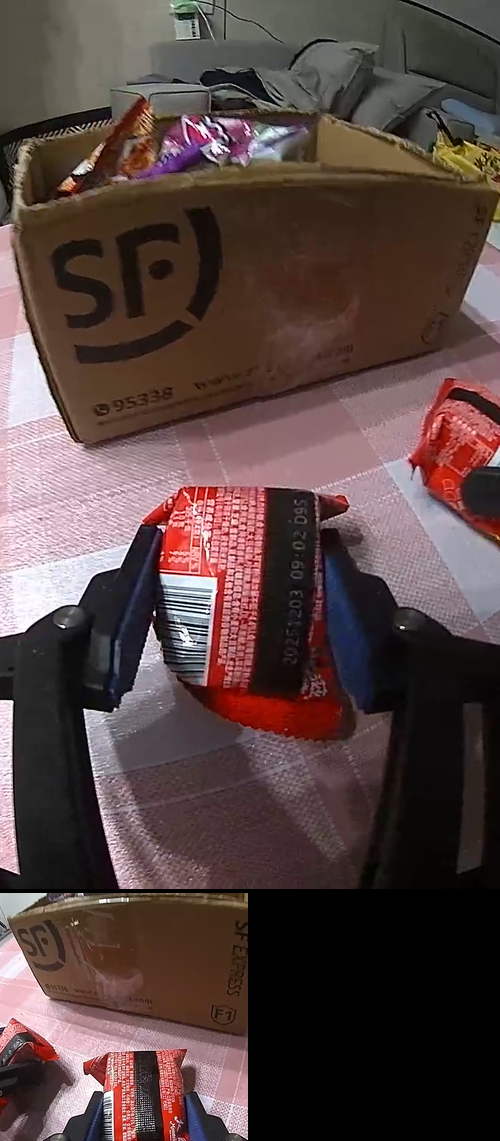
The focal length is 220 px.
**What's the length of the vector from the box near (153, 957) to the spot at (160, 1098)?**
10.3 centimeters

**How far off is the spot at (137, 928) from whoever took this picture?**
15.0 centimeters

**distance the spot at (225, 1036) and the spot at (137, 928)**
12.6 centimeters

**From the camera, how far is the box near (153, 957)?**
16.5 centimeters

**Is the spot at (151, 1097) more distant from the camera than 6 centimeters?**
yes

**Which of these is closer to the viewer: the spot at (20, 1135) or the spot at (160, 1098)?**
the spot at (160, 1098)

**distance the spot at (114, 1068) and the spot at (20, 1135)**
11.6 centimeters

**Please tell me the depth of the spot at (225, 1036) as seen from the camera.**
19.0 centimeters

